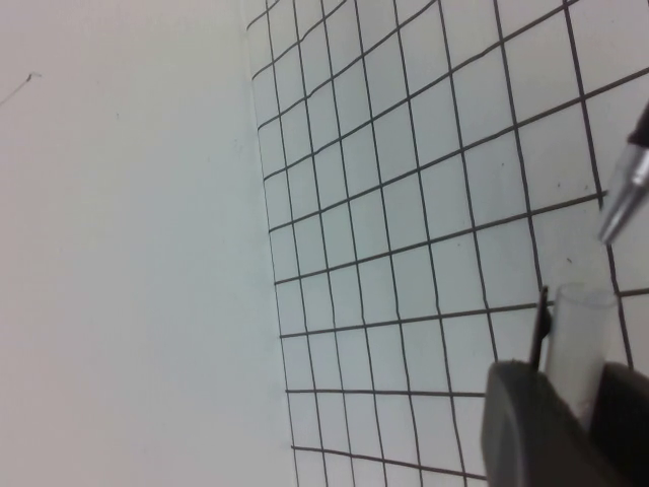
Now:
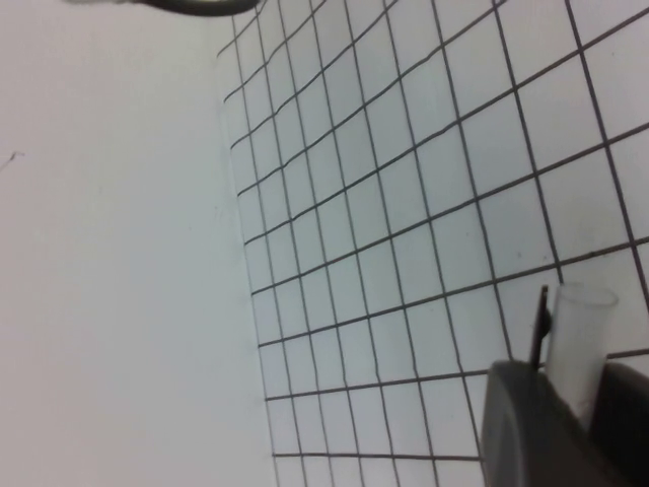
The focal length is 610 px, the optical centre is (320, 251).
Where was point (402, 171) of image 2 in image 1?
[435, 98]
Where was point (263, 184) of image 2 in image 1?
[285, 116]
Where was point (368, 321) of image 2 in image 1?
[390, 257]
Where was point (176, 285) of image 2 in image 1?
[194, 215]
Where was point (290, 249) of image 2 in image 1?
[311, 183]
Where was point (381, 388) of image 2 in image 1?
[401, 325]
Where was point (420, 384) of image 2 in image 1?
[441, 320]
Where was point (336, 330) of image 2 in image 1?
[356, 267]
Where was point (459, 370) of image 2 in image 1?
[485, 307]
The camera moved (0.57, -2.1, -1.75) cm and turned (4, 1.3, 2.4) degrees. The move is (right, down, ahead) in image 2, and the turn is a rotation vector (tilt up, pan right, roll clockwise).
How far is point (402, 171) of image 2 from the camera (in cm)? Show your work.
Match in image 1: (435, 98)
Lens distortion: small
Without the rotation = (435, 98) rotated by (-4, -1.3, -2.4) degrees = (414, 139)
Shift in y = 139 − 171 = -32 px
Pixels from centre = 139 − 251 = -112 px
Depth = (focal length × move down − pixels from centre × move ahead) ÷ shift = (610 × (-2.1) − (-112) × (-1.75)) ÷ (-32) = (-1281 − 196) ÷ (-32) = -1477 ÷ (-32) = 46.2 cm
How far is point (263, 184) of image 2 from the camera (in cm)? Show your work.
Match in image 1: (285, 116)
Lens distortion: small
Without the rotation = (285, 116) rotated by (-4, -1.3, -2.4) degrees = (267, 162)
Shift in y = 162 − 184 = -22 px
Pixels from centre = 162 − 251 = -89 px
Depth = (focal length × move down − pixels from centre × move ahead) ÷ shift = (610 × (-2.1) − (-89) × (-1.75)) ÷ (-22) = (-1281 − 155.75) ÷ (-22) = -1436.75 ÷ (-22) = 65.3 cm
